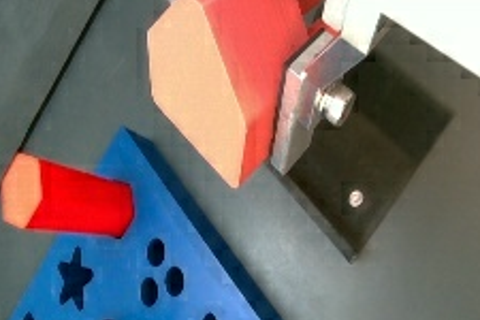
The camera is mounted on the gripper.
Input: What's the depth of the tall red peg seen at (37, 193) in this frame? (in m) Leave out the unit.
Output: 0.221
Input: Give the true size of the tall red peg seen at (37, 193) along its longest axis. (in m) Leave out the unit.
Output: 0.103
